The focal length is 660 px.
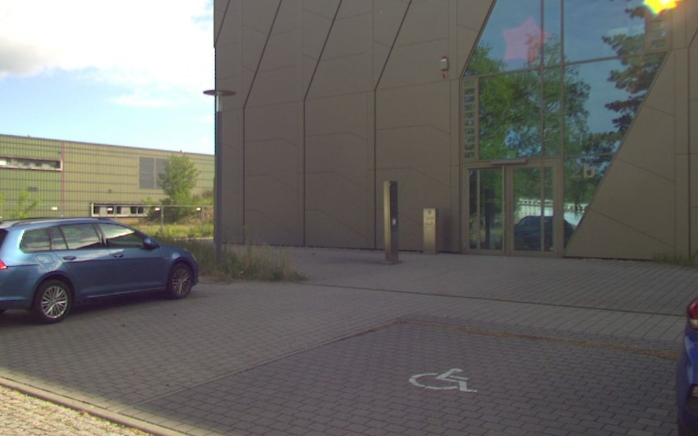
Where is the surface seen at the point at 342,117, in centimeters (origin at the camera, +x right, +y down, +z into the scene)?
(-27, -318, 2164)

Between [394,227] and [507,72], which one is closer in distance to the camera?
[394,227]

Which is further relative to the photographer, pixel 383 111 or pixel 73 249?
pixel 383 111

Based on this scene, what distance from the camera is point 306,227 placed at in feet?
73.5

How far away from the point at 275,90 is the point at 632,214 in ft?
38.8

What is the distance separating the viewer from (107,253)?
386 inches

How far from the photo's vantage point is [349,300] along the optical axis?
36.1 ft

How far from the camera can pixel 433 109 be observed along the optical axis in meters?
19.9

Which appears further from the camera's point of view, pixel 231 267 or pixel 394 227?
pixel 394 227

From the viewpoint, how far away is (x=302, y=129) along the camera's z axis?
73.5ft

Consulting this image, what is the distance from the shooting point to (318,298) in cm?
1132

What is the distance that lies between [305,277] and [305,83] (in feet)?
33.7

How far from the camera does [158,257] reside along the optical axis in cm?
1083

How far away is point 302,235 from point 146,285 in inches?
476

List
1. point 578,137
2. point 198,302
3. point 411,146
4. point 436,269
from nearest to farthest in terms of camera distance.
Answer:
1. point 198,302
2. point 436,269
3. point 411,146
4. point 578,137

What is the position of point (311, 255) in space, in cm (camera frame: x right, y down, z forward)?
(-115, 108, 1987)

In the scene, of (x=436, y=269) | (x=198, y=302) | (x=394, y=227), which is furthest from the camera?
(x=394, y=227)

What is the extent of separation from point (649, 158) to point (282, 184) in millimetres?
11084

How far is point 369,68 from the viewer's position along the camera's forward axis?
21012mm

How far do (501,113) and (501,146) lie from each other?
6.85ft

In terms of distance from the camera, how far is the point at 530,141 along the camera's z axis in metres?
44.0

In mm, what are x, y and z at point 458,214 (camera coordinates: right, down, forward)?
(3054, -112, 19555)

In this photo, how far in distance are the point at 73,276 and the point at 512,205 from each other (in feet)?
41.8
